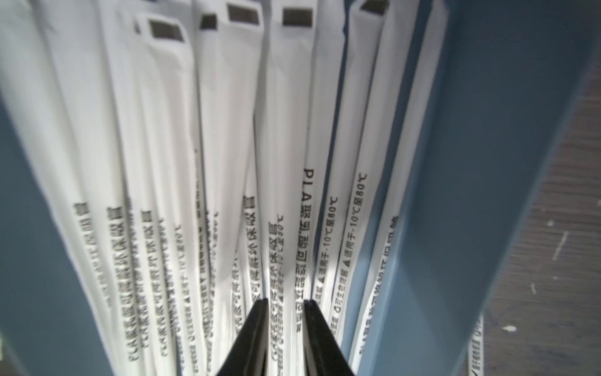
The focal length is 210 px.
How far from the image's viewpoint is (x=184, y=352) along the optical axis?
0.400ft

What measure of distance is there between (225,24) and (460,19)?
7.8 cm

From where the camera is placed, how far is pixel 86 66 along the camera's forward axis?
0.073 m

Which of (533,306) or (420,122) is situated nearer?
(420,122)

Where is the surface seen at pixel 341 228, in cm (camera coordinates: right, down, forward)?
(2.3, 1.7, 9.7)

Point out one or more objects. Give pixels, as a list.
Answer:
- storage box [488, 162]

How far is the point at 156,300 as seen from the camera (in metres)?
0.110

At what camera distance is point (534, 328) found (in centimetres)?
12.5

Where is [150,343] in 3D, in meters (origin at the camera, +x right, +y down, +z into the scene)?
(-0.080, 0.081, 0.118)

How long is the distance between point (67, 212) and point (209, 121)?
2.74 inches

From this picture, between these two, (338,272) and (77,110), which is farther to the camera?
(338,272)

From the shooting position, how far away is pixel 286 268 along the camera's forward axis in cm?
10.1

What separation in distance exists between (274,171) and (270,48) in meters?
0.040

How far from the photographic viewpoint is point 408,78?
78mm

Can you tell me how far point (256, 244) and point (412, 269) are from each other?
0.075 metres

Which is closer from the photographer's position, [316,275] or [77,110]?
[77,110]

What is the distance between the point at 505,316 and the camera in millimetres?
123

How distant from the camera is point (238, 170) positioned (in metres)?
0.087
